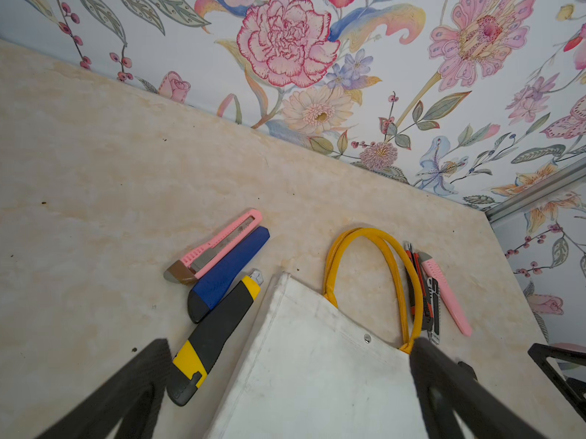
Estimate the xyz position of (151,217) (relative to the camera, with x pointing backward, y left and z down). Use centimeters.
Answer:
(-32.9, 19.0, -0.3)

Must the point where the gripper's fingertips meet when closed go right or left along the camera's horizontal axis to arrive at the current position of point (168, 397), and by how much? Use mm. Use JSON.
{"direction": "left", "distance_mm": 126}

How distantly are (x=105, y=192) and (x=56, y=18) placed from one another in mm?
274

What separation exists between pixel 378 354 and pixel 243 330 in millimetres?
195

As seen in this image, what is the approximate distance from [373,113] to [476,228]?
43.9 cm

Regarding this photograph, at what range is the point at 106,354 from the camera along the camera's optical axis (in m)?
0.249

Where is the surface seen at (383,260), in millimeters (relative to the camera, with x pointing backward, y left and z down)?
(-471, -172, 73)

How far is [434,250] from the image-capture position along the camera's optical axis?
55.0cm

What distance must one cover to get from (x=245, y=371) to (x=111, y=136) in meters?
0.357

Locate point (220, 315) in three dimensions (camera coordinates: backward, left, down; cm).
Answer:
(-29.4, 8.6, 10.7)

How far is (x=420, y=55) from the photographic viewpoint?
1.329ft

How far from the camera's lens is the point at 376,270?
45.2 centimetres

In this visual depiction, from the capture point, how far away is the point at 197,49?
15.59 inches

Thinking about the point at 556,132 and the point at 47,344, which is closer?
the point at 47,344

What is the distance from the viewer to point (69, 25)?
366 millimetres

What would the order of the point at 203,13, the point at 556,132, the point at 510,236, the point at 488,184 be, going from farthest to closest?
the point at 510,236
the point at 488,184
the point at 556,132
the point at 203,13

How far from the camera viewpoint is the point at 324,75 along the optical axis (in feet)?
1.410

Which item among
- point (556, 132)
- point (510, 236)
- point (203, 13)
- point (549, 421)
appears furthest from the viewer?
point (510, 236)

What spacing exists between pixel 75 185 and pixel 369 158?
54.7cm

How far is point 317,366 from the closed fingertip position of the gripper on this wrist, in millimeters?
261

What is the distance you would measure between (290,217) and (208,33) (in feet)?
0.987

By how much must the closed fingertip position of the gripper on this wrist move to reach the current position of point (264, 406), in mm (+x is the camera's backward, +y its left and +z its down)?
(-172, 30, 139)

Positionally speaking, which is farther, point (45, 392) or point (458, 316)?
point (458, 316)

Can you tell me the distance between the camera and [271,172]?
458 millimetres

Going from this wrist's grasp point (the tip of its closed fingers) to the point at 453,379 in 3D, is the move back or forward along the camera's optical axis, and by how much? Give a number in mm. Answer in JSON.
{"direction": "back", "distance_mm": 23}

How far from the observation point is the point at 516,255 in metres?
0.707

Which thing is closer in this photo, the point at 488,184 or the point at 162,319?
the point at 162,319
